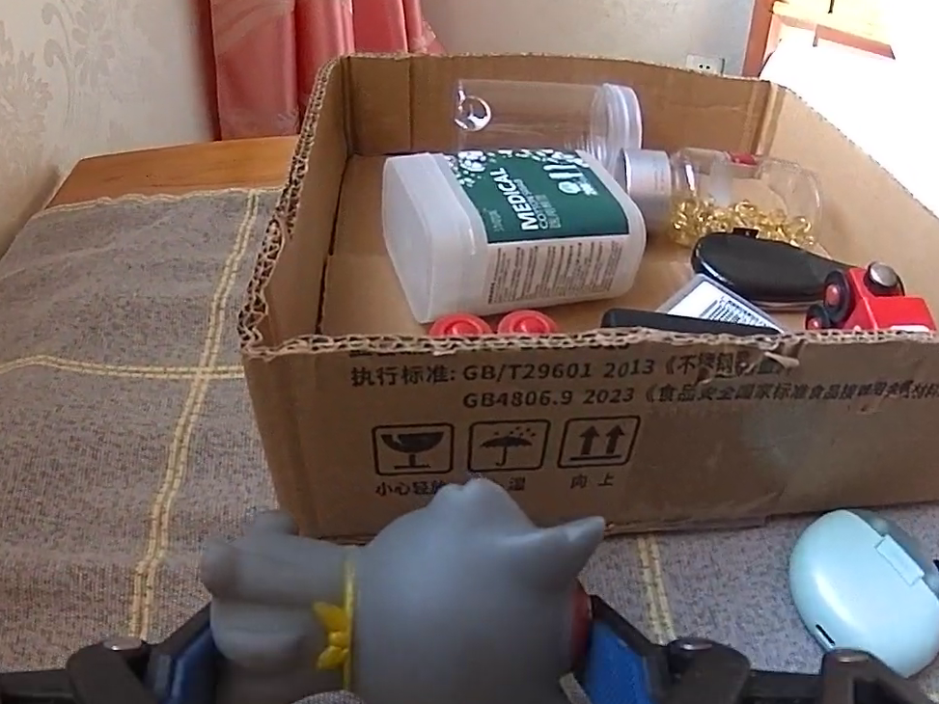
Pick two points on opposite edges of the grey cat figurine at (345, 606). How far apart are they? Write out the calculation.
True size ≈ 6.4 cm
Endpoints: (207, 590), (573, 634)
Size in pixels = √((573 - 207)² + (634 - 590)²) = 369 px
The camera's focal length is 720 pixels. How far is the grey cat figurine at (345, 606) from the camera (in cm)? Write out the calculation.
Distance = focal length × true size / size in pixels = 720 × 6.4 / 369 = 12.5 cm
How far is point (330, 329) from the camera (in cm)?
25.5
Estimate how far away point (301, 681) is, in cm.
12.0
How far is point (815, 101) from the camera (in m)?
0.958
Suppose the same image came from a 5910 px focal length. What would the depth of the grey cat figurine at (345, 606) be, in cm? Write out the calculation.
Distance = focal length × true size / size in pixels = 5910 × 6.4 / 369 = 102.5 cm
